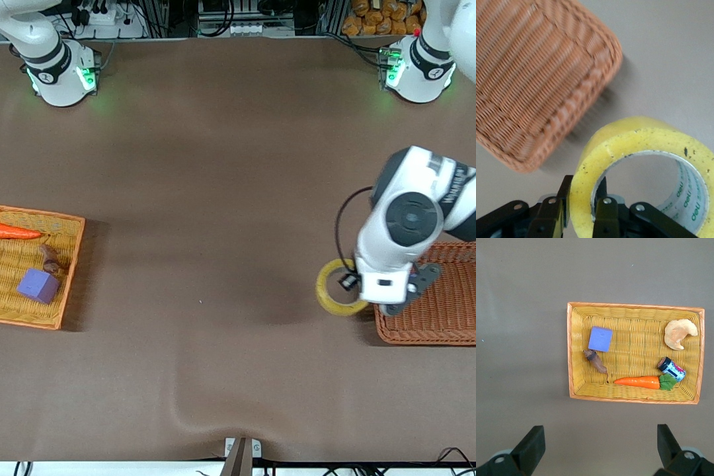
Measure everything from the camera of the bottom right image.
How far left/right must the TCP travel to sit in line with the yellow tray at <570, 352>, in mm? left: 115 millimeters
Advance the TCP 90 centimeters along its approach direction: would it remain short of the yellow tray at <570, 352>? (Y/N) N
